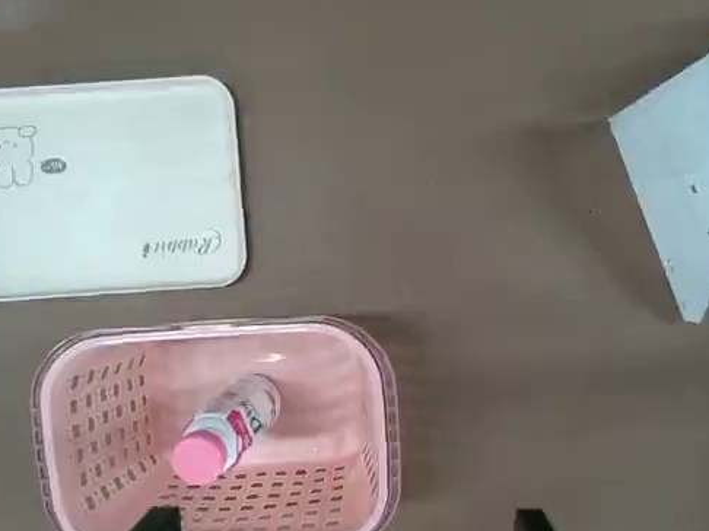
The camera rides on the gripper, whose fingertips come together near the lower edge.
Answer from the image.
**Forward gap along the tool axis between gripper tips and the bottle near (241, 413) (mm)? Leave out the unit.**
333

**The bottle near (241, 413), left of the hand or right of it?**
left

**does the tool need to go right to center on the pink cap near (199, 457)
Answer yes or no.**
no

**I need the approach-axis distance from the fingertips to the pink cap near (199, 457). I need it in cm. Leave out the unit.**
26.9

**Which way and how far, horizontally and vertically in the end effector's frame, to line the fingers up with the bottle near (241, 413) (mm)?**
left: 121 / down: 63

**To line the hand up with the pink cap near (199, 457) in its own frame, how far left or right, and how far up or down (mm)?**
left: 137 / down: 80

